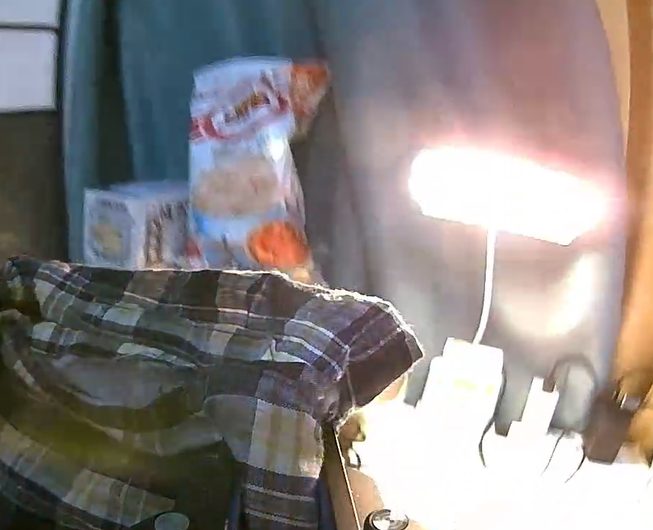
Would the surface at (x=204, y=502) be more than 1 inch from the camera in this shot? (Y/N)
Y
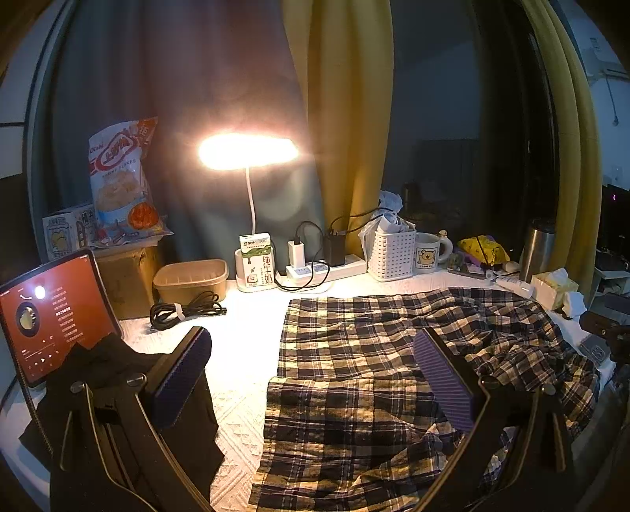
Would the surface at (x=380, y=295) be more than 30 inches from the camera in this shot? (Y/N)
N
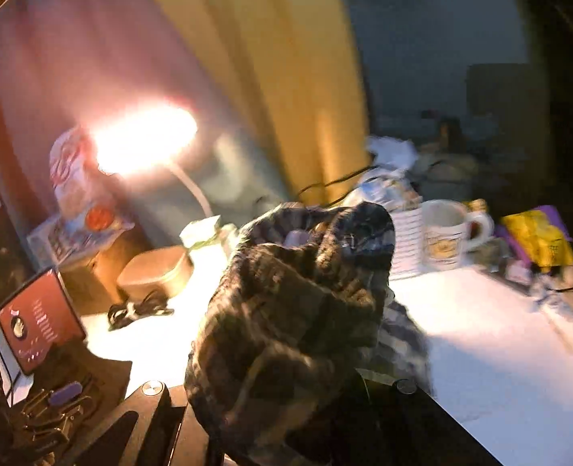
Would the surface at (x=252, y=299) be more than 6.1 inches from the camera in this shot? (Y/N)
N
